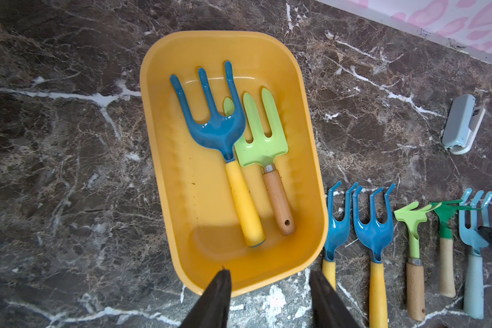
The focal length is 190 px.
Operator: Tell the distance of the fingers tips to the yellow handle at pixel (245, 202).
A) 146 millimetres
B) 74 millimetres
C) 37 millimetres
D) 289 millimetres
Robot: A
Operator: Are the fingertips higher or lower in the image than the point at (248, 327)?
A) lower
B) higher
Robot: B
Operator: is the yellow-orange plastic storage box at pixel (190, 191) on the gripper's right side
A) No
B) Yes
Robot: A
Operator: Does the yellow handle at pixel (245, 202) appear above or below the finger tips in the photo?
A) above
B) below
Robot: A
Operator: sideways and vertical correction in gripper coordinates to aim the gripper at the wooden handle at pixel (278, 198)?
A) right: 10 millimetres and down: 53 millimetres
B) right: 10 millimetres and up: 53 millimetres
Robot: A
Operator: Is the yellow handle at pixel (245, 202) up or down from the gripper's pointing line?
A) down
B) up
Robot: A
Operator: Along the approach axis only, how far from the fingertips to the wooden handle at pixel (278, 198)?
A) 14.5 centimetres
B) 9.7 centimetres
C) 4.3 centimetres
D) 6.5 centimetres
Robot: A
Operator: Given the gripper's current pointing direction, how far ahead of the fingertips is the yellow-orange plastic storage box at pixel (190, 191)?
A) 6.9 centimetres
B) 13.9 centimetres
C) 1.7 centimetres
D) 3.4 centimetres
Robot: B
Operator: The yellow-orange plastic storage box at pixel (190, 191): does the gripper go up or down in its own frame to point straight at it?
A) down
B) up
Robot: A
